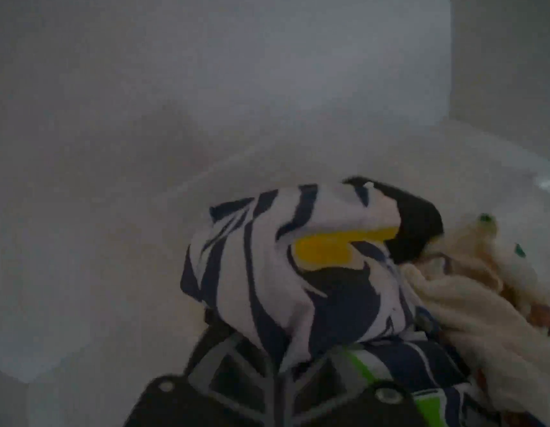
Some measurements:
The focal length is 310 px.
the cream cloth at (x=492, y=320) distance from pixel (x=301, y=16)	40.1 centimetres
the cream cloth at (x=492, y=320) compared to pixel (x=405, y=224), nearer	the cream cloth at (x=492, y=320)
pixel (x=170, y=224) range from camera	46.0 centimetres
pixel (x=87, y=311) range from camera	46.2 centimetres
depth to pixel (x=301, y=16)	39.4 centimetres
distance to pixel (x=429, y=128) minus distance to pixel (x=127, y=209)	17.2 centimetres
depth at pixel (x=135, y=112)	35.8 centimetres
